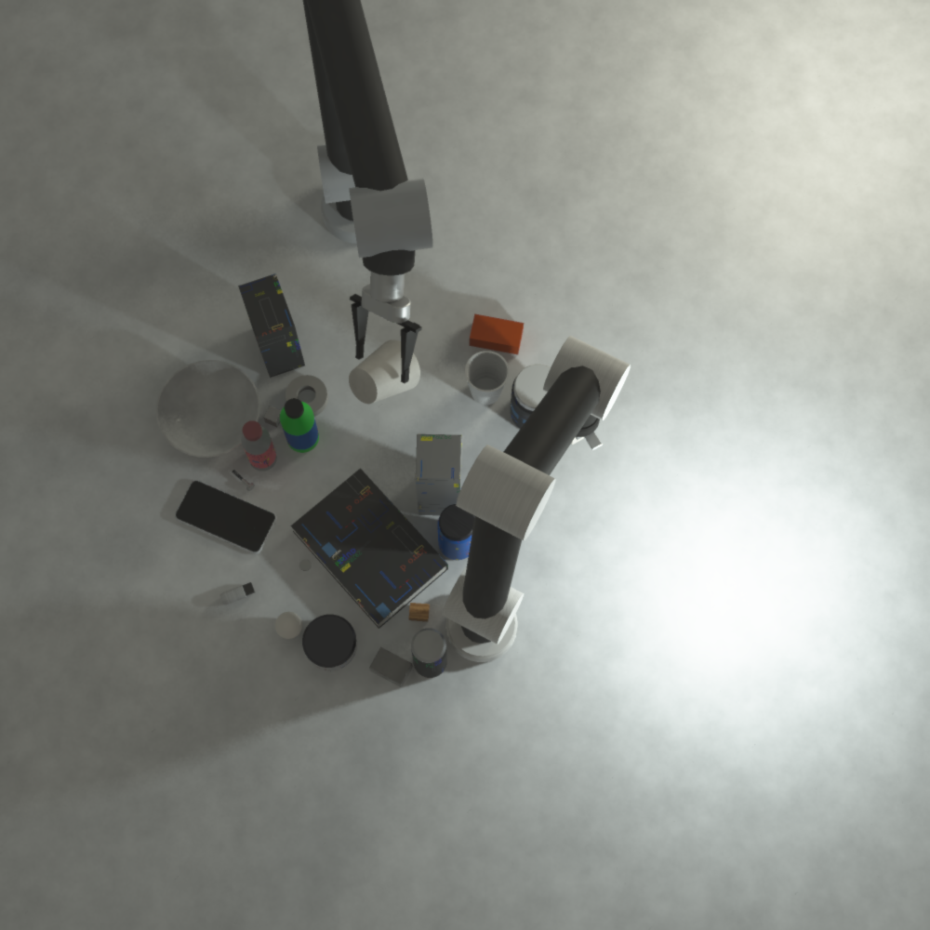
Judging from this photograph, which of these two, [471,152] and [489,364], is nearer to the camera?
[489,364]

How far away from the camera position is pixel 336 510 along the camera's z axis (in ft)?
7.766

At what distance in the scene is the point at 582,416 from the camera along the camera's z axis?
194.0 centimetres

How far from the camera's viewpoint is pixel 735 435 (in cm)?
244.5

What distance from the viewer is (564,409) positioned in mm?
1912

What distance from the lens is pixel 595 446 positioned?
7.211 feet

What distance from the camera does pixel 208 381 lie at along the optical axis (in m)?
2.455

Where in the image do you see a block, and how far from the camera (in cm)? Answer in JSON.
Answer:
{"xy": [496, 334], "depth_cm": 246.5}

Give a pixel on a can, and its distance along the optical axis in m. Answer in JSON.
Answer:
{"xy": [329, 642], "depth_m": 2.297}

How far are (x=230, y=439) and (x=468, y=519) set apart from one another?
1.456 feet

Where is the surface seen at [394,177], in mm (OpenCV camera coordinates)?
(-95, -391, 1997)

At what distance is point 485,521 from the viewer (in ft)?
5.965

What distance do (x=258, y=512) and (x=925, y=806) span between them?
3.752ft

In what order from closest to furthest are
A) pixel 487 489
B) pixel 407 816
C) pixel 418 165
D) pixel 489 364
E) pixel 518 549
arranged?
pixel 487 489, pixel 518 549, pixel 407 816, pixel 489 364, pixel 418 165

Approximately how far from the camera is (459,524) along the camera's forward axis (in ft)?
7.436

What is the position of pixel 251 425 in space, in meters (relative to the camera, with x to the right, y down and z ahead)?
(-0.334, -0.062, 2.301)

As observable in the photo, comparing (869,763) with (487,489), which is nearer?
(487,489)

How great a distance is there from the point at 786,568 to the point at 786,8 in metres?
1.067

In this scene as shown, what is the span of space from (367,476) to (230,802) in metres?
0.554
